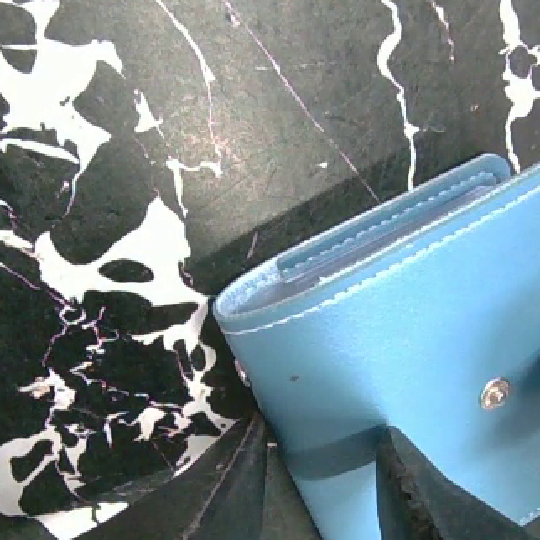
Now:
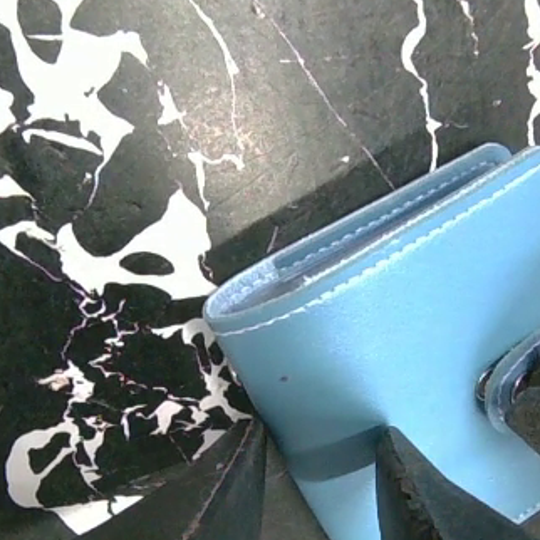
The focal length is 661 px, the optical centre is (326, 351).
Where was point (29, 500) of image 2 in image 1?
[12, 508]
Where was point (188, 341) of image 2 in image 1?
[170, 347]
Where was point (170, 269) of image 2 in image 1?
[150, 276]
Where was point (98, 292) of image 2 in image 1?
[77, 300]
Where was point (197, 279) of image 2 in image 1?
[177, 285]
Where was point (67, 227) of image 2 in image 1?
[46, 235]
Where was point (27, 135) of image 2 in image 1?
[3, 144]
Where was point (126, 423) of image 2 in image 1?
[109, 430]
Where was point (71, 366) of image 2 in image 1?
[52, 374]
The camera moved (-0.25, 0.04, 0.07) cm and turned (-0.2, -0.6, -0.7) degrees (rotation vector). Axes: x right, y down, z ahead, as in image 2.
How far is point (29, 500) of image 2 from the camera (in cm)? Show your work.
Match in image 1: (12, 508)
Lens distortion: small
With the camera's turn undone = (12, 508) rotated by (0.2, 0.6, 0.7) degrees = (19, 501)
Disparity in x = 19 − 29 = -10 px
Pixels from centre = 19 − 326 = -307 px
Depth = (focal length × move right − pixels from centre × move ahead) / disparity = (661 × (-0.25) − (-307) × 0.07) / (-10) = (-165.25 − (-21.49)) / (-10) = -143.76 / (-10) = 14.4 cm
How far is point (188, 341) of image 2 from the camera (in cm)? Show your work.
Match in image 1: (170, 347)
Lens distortion: small
With the camera's turn undone = (170, 347) rotated by (0.2, 0.6, 0.7) degrees = (177, 343)
Disparity in x = 177 − 188 = -11 px
Pixels from centre = 177 − 326 = -149 px
Depth = (focal length × move right − pixels from centre × move ahead) / disparity = (661 × (-0.25) − (-149) × 0.07) / (-11) = (-165.25 − (-10.43)) / (-11) = -154.82 / (-11) = 14.1 cm
